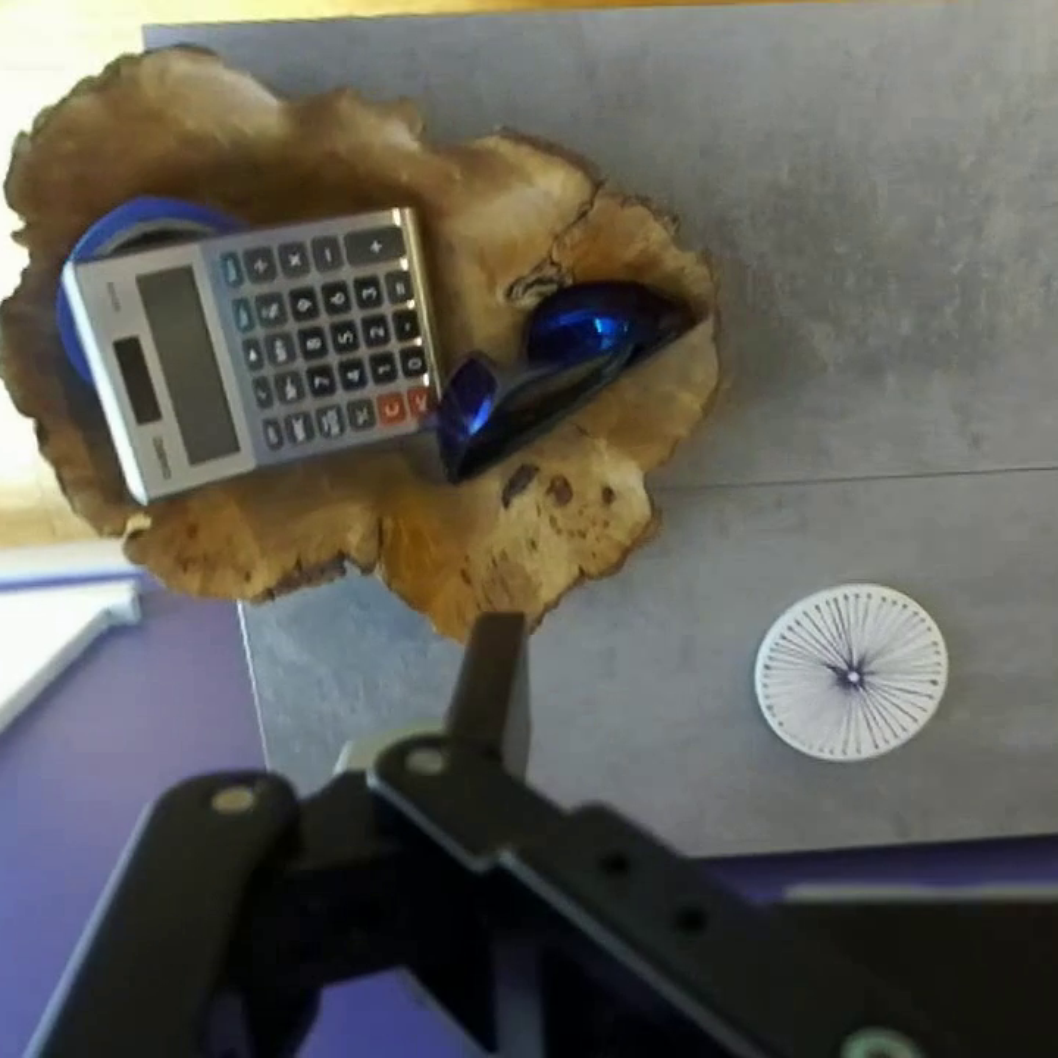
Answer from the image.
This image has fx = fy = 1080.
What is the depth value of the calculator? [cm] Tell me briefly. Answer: 46.8cm.
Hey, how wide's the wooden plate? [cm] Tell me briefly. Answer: Around 29.3cm across.
